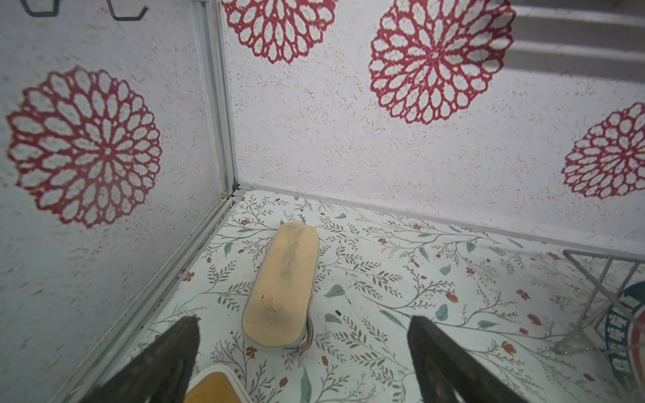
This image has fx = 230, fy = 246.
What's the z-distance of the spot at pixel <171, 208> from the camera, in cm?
40.1 cm.
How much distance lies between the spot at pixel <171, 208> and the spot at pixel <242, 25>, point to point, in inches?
Roughly 12.9 in in a straight line.
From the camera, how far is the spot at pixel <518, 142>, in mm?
Maybe 410 mm.
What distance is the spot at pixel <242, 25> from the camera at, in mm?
Approximately 398 mm.
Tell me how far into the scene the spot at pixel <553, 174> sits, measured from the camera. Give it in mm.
426 mm from the camera.
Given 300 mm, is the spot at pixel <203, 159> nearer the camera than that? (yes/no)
No.
